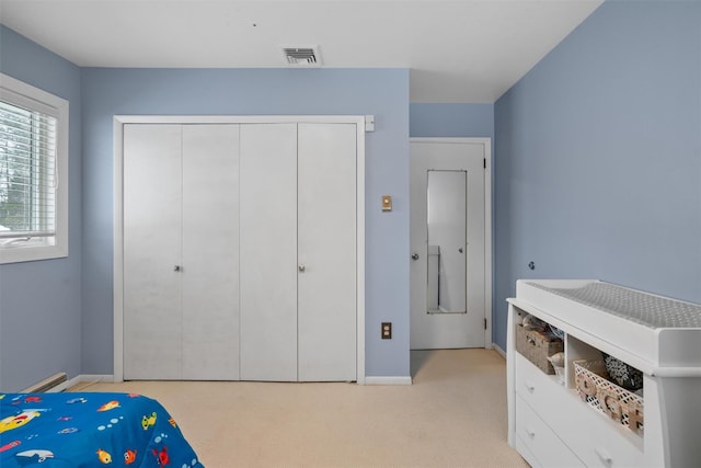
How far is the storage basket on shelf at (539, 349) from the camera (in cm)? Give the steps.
Edge pixels: (515, 333), (563, 351)
Physical size: about 24.9 cm
Size in pixels = sqrt((563 - 515)^2 + (351 - 333)^2) = 51 px
Focal length: about 350 px
Depth = focal length * physical size / size in pixels = 350 * 24.9 / 51 = 170.9 cm
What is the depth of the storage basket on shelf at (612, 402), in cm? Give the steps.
Edge pixels: (574, 362), (642, 434)
Physical size: about 37.3 cm
Size in pixels = sqrt((642 - 574)^2 + (434 - 362)^2) = 99 px
Depth = focal length * physical size / size in pixels = 350 * 37.3 / 99 = 131.9 cm
